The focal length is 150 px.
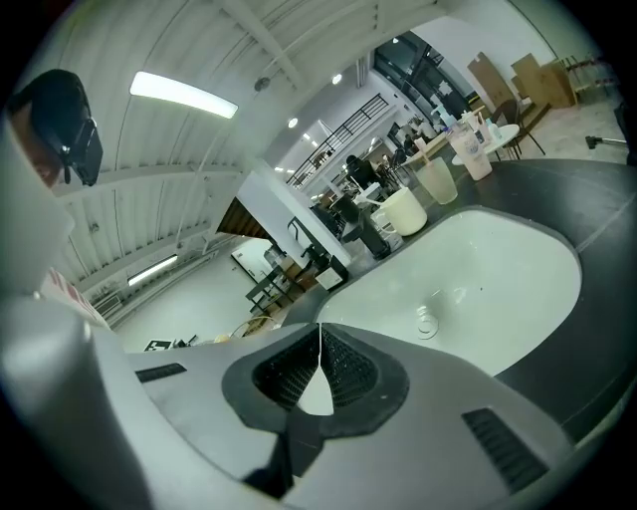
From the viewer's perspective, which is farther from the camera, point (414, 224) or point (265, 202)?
point (265, 202)

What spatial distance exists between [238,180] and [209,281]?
3.10 m

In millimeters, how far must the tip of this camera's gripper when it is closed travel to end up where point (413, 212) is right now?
309

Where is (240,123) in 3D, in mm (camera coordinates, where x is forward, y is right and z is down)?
(1731, -1212, -1897)

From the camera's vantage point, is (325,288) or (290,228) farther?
(290,228)

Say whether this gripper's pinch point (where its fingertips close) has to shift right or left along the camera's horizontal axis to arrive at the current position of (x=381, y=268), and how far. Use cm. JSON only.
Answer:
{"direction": "right", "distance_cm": 15.2}

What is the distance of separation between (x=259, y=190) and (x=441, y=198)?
3331 mm

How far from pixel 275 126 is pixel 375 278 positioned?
301.5 centimetres

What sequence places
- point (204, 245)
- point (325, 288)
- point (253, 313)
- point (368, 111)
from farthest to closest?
1. point (368, 111)
2. point (253, 313)
3. point (204, 245)
4. point (325, 288)

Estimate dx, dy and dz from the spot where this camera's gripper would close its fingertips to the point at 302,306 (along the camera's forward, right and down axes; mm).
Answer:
(403, -57, 154)

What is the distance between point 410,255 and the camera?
29.9cm

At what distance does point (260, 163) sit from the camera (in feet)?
7.83

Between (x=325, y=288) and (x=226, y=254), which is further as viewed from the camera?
(x=226, y=254)

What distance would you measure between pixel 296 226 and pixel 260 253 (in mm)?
2645

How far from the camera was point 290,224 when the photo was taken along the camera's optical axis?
322.2 centimetres

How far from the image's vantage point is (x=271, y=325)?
298.7 cm

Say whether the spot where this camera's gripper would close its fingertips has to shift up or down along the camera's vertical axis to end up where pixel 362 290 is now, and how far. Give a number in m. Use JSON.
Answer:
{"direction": "down", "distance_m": 0.049}

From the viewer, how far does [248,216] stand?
393.7 centimetres

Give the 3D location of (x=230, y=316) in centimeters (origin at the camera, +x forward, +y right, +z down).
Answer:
(371.1, -256.6, 195.8)

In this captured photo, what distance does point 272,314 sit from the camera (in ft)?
11.21

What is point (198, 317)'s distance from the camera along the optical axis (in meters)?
3.04

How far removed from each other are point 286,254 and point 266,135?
9.310ft

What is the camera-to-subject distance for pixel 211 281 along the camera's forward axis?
3867mm

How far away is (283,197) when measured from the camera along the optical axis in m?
2.51

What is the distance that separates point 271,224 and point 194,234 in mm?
1824

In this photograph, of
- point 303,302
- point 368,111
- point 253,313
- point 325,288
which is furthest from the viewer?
point 368,111

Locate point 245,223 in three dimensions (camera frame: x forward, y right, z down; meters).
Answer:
(4.077, -2.174, -0.705)
